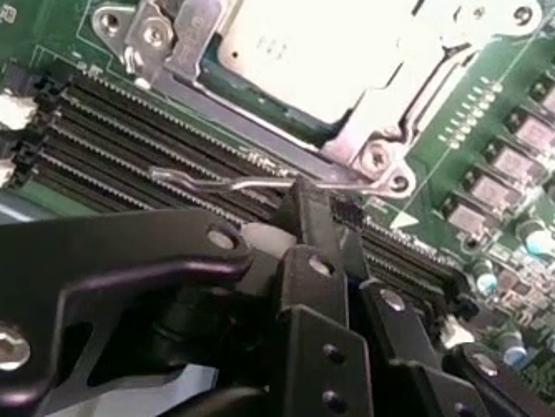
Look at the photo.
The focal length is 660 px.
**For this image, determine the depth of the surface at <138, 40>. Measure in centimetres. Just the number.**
18

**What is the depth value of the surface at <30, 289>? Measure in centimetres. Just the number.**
8

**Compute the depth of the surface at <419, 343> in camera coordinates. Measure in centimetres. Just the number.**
11

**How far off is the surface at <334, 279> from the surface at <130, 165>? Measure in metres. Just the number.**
0.10

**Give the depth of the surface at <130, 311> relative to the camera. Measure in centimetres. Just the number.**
10

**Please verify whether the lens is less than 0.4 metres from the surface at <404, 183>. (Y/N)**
Y.

